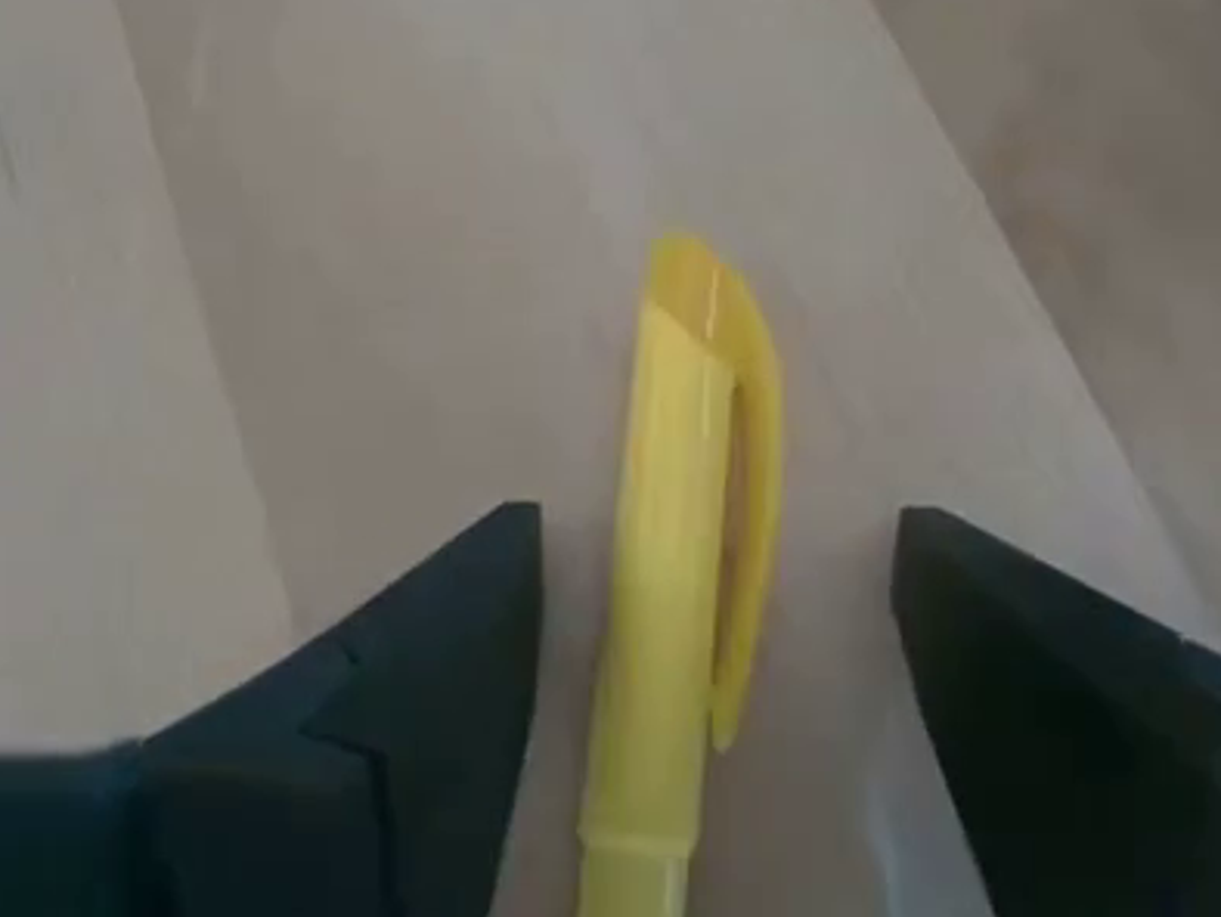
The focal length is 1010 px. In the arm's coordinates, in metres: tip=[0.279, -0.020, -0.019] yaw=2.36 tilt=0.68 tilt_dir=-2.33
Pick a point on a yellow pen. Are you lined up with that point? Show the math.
Yellow pen: pixel (686, 614)
Going straight down, the gripper lands at: (742, 568)
Gap right in the image ≈ -0.006 m
Gap up in the image ≈ -0.005 m
Image right, in the arm's axes = (cos(yaw), sin(yaw)) = (cos(2.36), sin(2.36)) = (-0.710, 0.704)
Image up, in the arm's axes = (-sin(yaw), cos(yaw)) = (-0.704, -0.710)
Move = gap right · image right + gap up · image up = -0.006 · (-0.710, 0.704) + (-0.005) · (-0.704, -0.710) = (0.008, -0.001) m
Target = tip + move = (0.279, -0.020) + (0.008, -0.001) = (0.287, -0.021) m
Length of the move = √(0.008² + (-0.001)²) = 0.008 m
Lined up (within 0.02 m)? 0.008 < 0.02, so yes
